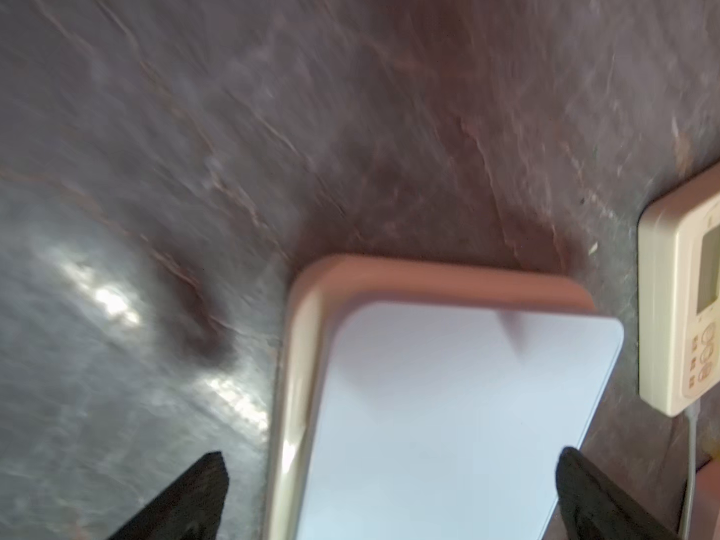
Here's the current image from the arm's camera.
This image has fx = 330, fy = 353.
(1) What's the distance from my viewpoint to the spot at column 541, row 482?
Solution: About 14.2 cm.
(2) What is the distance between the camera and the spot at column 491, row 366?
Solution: About 11.2 cm.
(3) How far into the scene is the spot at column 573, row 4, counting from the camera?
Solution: About 11.8 cm.
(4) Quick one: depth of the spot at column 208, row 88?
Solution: About 9.6 cm.
